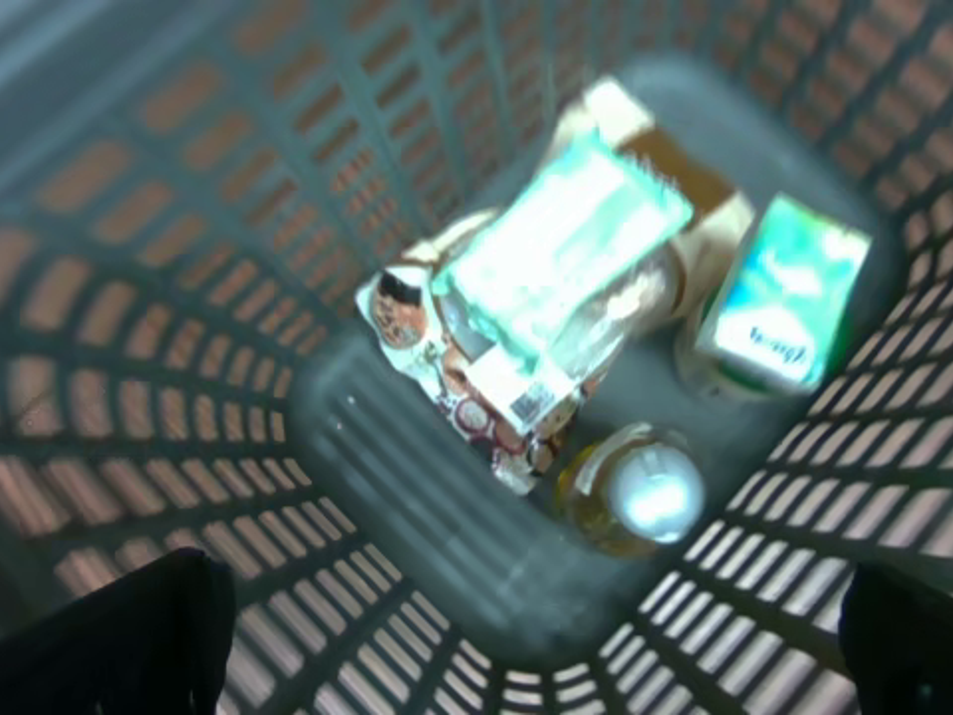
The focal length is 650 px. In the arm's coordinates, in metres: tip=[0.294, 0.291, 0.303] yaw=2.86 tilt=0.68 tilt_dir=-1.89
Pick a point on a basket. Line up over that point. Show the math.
Basket: pixel (177, 161)
Going straight down, the gripper lands at: (510, 526)
Offset right in the picture ≈ -0.112 m
Offset up in the picture ≈ 0.120 m
Picture right, in the arm's axes = (cos(yaw), sin(yaw)) = (cos(2.86), sin(2.86)) = (-0.961, 0.278)
Picture up, in the arm's axes = (-sin(yaw), cos(yaw)) = (-0.278, -0.961)
Move = offset right × picture right + offset up × picture up = -0.112 × (-0.961, 0.278) + 0.120 × (-0.278, -0.961) = (0.074, -0.146) m
New position = tip + move = (0.294, 0.291) + (0.074, -0.146) = (0.368, 0.145) m
Length of the move = √(0.074² + (-0.146)²) = 0.164 m
Lined up before moving (within 0.02 m)? 0.164 ≥ 0.02, so no
